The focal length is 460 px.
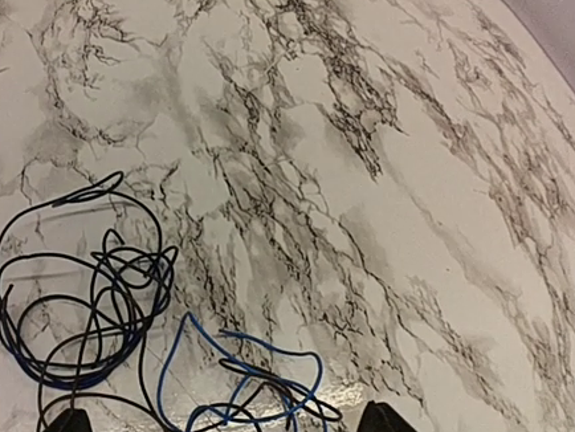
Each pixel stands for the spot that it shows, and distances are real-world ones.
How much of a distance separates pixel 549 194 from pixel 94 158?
14.17 inches

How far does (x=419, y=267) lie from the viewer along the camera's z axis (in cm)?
28.7

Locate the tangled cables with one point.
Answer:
[97,298]

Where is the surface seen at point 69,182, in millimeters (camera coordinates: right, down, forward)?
(-132, -20, 256)

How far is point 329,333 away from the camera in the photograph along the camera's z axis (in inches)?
9.89

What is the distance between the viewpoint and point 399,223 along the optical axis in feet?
0.981

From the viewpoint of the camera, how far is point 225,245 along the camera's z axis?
0.262 m

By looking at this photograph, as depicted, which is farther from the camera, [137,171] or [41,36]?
[41,36]

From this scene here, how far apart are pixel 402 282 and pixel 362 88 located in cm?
16.3

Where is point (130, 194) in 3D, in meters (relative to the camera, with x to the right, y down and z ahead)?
(-0.094, -0.013, 0.263)

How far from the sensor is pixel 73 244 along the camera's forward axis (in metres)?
0.239

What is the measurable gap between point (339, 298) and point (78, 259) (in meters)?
0.151

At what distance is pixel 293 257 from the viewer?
26.9cm

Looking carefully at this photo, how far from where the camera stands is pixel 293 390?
0.230 m

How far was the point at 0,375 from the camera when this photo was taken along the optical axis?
19.3 centimetres

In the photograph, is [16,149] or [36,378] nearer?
[36,378]

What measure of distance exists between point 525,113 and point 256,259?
31.2 cm

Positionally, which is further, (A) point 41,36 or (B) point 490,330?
(A) point 41,36
